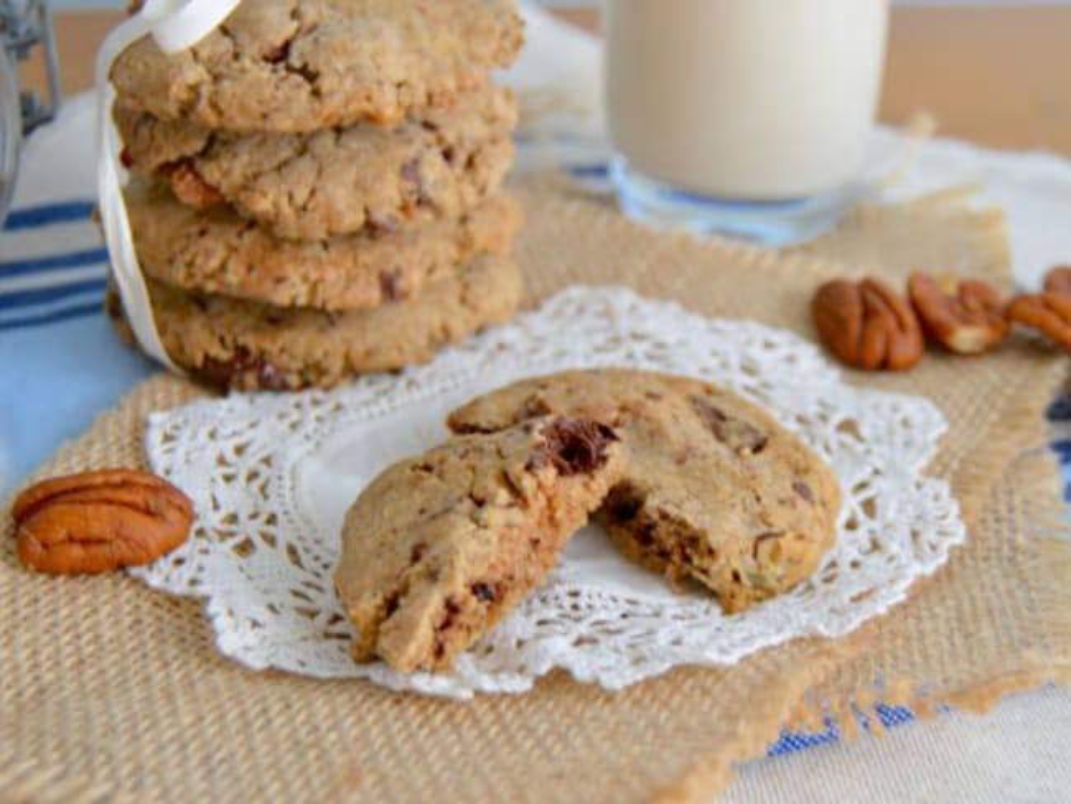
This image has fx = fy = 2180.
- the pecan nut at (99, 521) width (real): 1.8 cm
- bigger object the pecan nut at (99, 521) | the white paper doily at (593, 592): the white paper doily
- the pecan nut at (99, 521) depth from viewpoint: 38.9 cm
